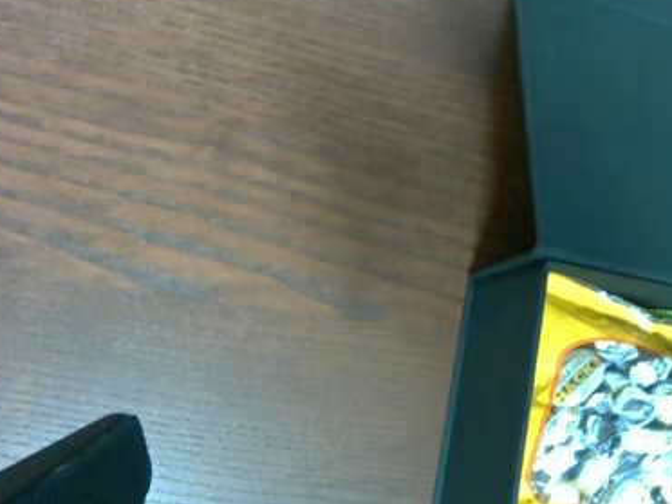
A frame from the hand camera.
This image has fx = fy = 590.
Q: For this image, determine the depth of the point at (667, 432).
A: 0.221 m
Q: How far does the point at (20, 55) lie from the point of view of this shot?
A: 0.280 m
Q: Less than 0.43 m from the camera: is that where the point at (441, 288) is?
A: Yes
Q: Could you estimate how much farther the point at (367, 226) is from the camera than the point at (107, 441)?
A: 0.192 m
